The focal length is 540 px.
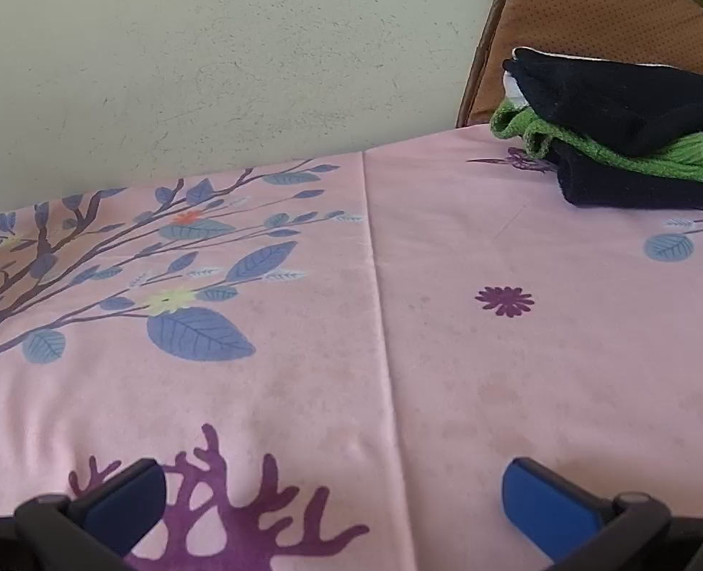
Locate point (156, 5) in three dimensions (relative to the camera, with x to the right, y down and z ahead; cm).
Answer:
(-17.1, -25.6, 41.3)

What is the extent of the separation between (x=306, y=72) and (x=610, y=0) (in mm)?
299

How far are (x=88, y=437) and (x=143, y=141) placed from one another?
1.165ft

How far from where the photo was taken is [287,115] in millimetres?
477

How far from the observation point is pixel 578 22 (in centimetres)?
43.0

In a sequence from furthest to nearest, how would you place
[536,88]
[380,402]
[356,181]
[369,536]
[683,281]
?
[356,181], [536,88], [683,281], [380,402], [369,536]

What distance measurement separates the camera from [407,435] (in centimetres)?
17.9

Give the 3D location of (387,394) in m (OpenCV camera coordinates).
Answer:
(0.014, 0.041, 0.197)

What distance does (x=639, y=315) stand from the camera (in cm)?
21.8

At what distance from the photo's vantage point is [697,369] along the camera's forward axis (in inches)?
7.17

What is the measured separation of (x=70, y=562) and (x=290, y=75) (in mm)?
457

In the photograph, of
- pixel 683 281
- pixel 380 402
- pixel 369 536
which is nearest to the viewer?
pixel 369 536

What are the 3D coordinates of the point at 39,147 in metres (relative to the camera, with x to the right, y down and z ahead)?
(-0.310, -0.147, 0.462)

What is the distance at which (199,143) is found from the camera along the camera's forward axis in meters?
0.48

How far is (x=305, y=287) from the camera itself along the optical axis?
0.28 meters

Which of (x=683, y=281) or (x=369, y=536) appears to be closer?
(x=369, y=536)

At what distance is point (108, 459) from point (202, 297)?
118mm

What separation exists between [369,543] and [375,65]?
1.377 feet

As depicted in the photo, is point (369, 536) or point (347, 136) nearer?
point (369, 536)

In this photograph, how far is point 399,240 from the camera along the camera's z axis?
309mm

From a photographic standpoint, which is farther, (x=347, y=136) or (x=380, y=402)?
(x=347, y=136)

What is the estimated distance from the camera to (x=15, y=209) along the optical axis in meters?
0.49

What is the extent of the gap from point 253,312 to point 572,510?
191 millimetres
